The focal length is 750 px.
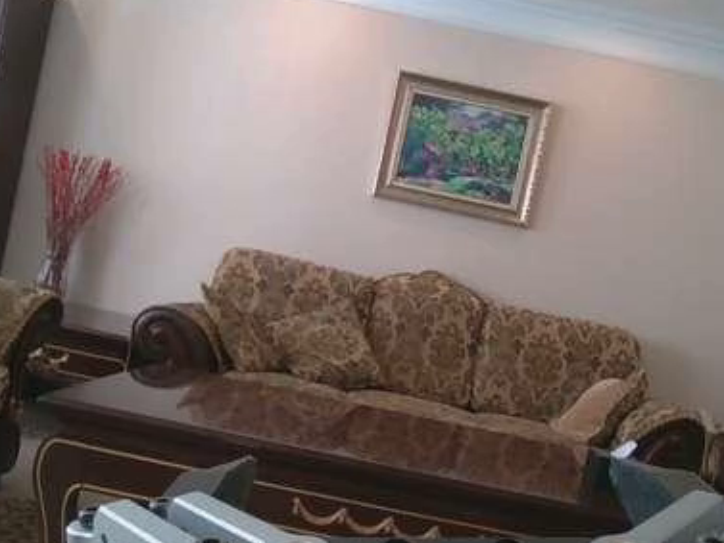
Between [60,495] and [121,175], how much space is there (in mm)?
2406

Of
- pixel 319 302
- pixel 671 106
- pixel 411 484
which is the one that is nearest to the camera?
pixel 411 484

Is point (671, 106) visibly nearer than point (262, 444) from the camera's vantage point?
No

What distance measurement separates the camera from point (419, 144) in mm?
3807

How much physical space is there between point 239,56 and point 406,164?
1006 mm

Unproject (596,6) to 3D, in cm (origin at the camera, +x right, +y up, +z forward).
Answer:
(117.2, 132.4, 374.0)

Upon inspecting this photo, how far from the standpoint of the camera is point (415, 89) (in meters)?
3.81

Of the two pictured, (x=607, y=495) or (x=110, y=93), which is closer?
(x=607, y=495)

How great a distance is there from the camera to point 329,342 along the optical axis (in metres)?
3.29

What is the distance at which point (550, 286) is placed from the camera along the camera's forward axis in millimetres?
3753

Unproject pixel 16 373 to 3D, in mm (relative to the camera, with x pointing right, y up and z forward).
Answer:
(-1074, -319, 2374)

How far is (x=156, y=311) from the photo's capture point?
2.90m

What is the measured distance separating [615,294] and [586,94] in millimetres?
1019

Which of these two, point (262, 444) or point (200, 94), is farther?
point (200, 94)

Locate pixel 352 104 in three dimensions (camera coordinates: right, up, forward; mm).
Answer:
(-44, 841, 3835)

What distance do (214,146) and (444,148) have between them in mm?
1164

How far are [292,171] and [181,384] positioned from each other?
6.010 feet

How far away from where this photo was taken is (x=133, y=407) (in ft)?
5.83

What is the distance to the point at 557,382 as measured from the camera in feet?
11.10

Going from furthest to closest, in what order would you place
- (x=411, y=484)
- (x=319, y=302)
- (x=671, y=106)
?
(x=671, y=106) > (x=319, y=302) > (x=411, y=484)

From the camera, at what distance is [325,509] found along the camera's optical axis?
67.92 inches

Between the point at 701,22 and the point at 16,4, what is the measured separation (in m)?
3.27

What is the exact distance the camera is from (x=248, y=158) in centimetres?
385.7
